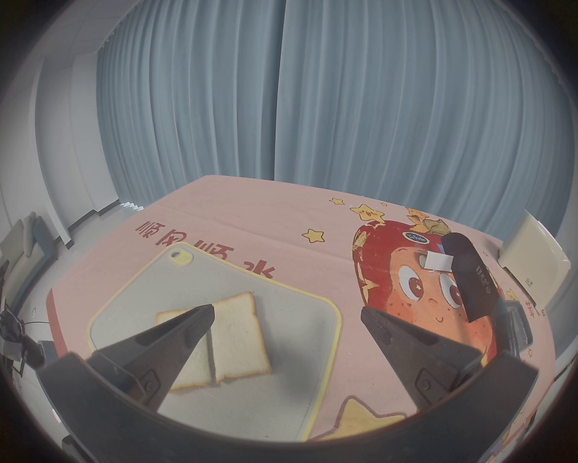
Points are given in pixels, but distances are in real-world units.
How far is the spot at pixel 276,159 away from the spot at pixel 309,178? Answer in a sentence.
The distance from the spot at pixel 276,159 to the spot at pixel 309,178 is 8.7 inches.
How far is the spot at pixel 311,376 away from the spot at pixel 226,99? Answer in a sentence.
The distance from the spot at pixel 311,376 to the spot at pixel 226,99 is 47.8 inches.
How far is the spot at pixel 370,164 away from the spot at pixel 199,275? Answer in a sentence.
The distance from the spot at pixel 370,164 to the spot at pixel 199,275 is 35.9 inches.
